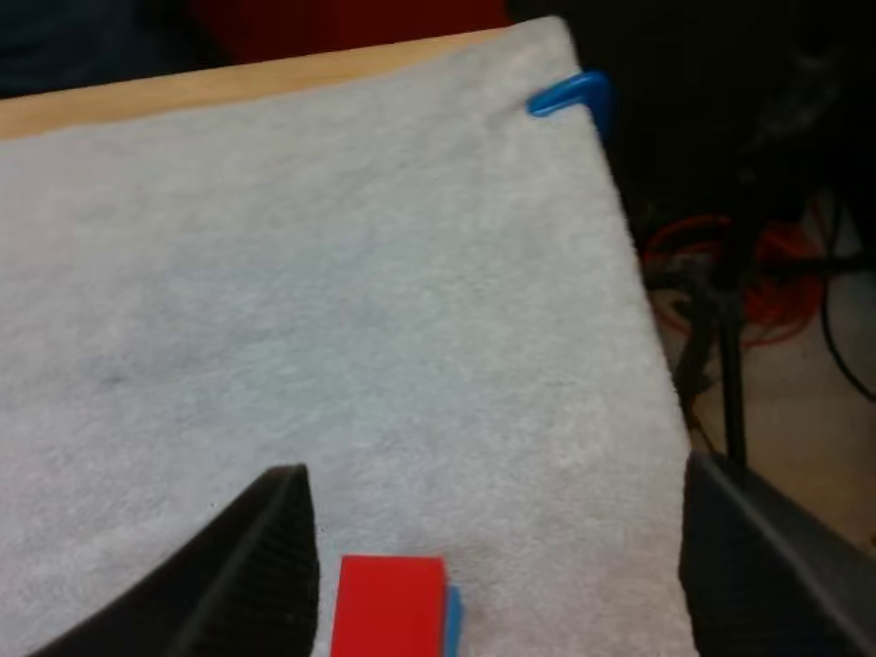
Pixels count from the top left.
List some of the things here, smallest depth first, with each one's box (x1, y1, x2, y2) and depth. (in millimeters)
red block: [331, 556, 446, 657], 315 mm
blue block: [443, 586, 464, 657], 365 mm
blue plastic clamp: [527, 71, 613, 140], 554 mm

